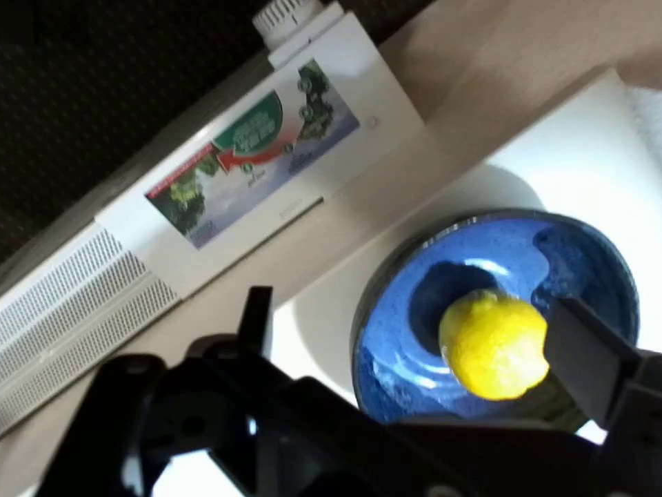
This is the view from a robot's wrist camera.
- Checking: how far is the surface at (558, 208) from my camera right now in cm?
- Roughly 35.2 centimeters.
- Of the surface at (343, 151) and the bowl at pixel (380, 373), which is a longer way from the camera?
- The surface at (343, 151).
- Is the surface at (237, 279) or the surface at (285, 304) the nearer one?
- The surface at (285, 304).
